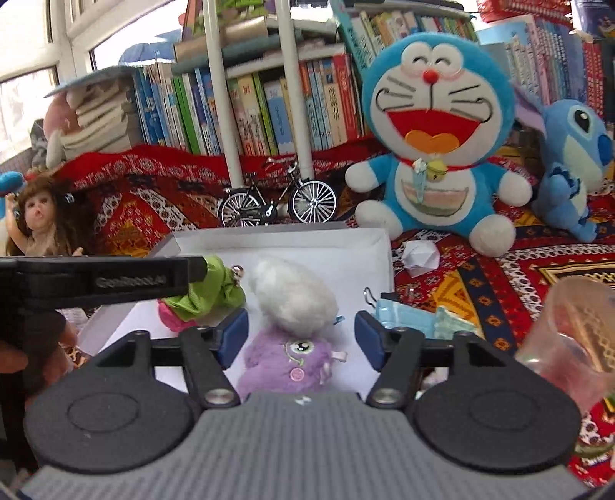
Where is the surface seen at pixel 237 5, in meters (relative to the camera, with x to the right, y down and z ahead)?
(-0.114, -0.411, 0.354)

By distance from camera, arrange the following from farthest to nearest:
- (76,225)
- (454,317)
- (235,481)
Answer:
(76,225) > (454,317) > (235,481)

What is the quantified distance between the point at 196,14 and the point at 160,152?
0.27 meters

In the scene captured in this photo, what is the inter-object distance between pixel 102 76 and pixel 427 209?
52.2 cm

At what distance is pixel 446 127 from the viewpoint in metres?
0.24

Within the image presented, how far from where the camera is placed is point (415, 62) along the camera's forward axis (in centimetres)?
22.0

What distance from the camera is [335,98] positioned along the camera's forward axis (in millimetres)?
381

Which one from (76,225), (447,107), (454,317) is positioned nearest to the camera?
(454,317)

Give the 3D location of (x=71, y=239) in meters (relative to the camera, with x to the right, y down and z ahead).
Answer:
(-0.376, -0.010, 0.350)

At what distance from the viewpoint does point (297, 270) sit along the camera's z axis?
0.696ft

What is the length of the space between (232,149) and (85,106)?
354 mm

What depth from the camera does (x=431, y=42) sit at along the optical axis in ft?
0.68

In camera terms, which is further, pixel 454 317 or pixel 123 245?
pixel 123 245

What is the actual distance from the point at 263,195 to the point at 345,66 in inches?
8.82

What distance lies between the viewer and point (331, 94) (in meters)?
0.38

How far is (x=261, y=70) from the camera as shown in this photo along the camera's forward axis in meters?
0.38

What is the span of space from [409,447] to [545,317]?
11.8 centimetres

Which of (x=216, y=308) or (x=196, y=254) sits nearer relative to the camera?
(x=216, y=308)

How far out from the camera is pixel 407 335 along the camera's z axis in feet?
0.30

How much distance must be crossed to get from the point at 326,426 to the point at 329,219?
361 millimetres

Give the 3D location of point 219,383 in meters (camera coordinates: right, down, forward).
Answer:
(-0.021, 0.034, 0.062)

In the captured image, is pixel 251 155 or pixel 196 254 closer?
pixel 196 254

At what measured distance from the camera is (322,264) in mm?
319
